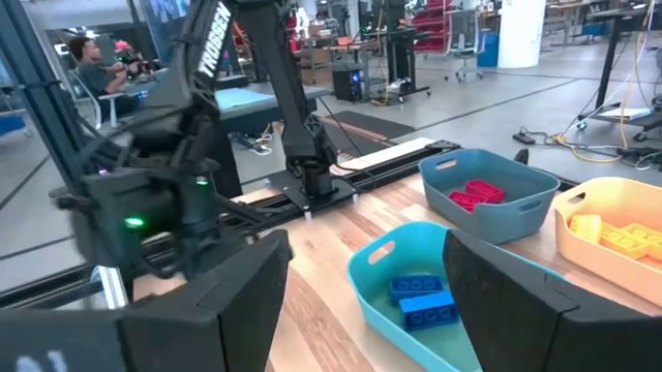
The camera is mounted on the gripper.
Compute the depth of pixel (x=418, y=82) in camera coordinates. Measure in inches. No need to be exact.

209 in

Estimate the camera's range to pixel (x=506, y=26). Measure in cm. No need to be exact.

519 cm

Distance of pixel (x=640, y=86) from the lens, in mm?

3300 mm

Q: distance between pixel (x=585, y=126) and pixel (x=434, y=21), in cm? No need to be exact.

320 cm

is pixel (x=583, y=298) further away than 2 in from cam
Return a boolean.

true

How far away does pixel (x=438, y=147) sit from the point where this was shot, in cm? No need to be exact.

84 cm

